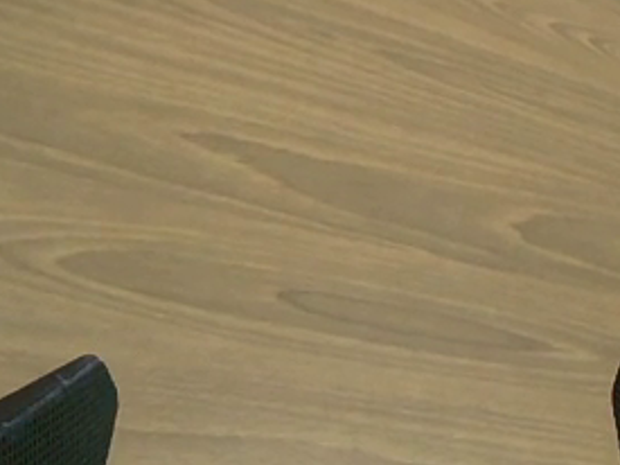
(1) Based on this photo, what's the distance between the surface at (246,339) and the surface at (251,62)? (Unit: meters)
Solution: 0.152 m
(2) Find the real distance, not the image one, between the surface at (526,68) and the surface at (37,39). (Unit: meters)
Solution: 0.297 m
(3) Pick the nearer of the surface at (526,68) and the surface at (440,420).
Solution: the surface at (440,420)
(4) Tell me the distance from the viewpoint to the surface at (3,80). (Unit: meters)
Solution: 0.392 m
